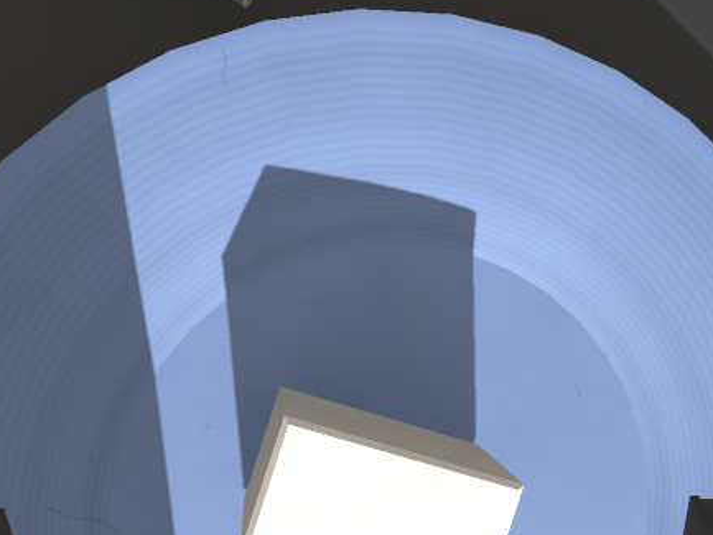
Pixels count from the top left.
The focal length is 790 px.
Q: I need the depth offset of the plate near (387, 290) relative to the block near (377, 502), please. Round it. Don't use digits.
A: three centimetres
Q: How far back from the lens is the surface at (84, 530)? Round it. Don't use digits.
A: sixteen centimetres
Q: How far from the camera would you say the surface at (170, 111) is? Round it. Don't use digits.
A: sixteen centimetres
Q: distance camera the surface at (405, 76)
Round it. Don't use digits.
A: sixteen centimetres
Q: Estimate the distance from the camera to the surface at (349, 41). Round it. Don't use digits.
A: sixteen centimetres
